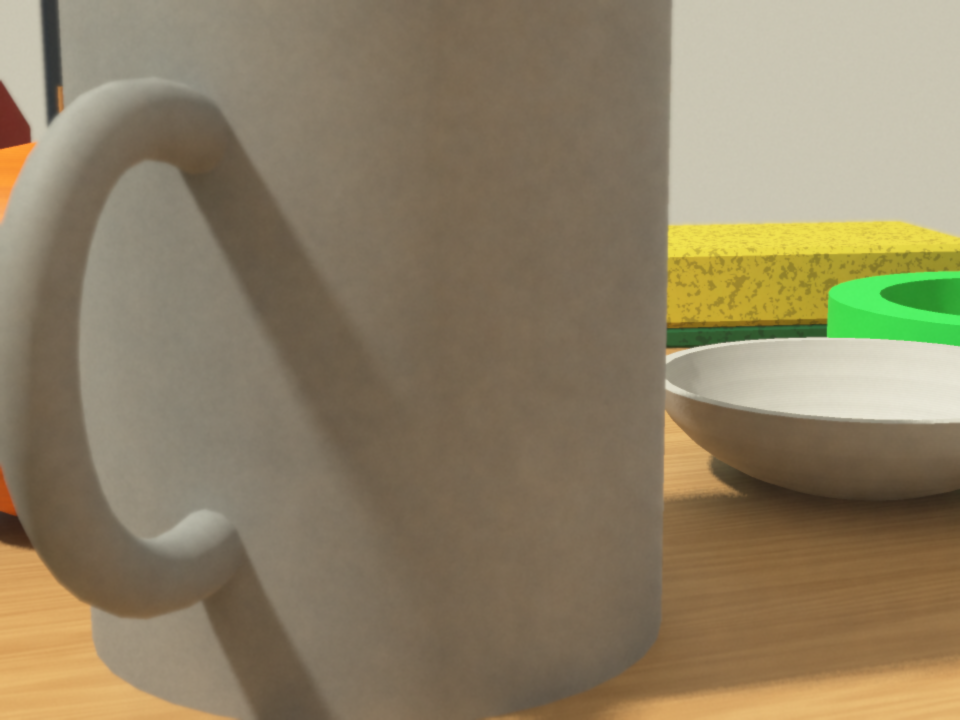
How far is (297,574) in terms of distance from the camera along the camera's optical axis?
0.21 meters

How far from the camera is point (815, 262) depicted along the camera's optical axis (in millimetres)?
482

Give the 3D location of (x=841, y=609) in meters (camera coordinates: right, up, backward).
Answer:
(0.058, -0.040, -0.259)

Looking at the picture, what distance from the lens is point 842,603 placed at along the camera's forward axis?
0.26 meters

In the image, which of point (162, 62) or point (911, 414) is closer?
point (162, 62)

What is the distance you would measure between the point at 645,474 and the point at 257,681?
6.2cm

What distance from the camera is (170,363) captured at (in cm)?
21.2

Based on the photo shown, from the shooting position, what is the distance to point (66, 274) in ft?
0.58

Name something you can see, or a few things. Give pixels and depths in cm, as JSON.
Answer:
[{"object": "bowl", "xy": [828, 391], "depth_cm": 37.1}]

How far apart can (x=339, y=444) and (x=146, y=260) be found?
36 millimetres

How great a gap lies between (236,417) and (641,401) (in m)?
0.06

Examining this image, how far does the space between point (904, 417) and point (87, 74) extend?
214mm

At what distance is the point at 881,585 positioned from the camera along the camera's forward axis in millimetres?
270

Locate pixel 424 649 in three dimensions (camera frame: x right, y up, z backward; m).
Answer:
(-0.007, -0.038, -0.213)

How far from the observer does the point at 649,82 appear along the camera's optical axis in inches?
8.74

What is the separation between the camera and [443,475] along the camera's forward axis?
8.23 inches

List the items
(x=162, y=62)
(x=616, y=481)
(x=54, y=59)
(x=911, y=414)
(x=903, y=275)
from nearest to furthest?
1. (x=162, y=62)
2. (x=616, y=481)
3. (x=911, y=414)
4. (x=903, y=275)
5. (x=54, y=59)

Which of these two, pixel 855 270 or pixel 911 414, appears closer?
pixel 911 414
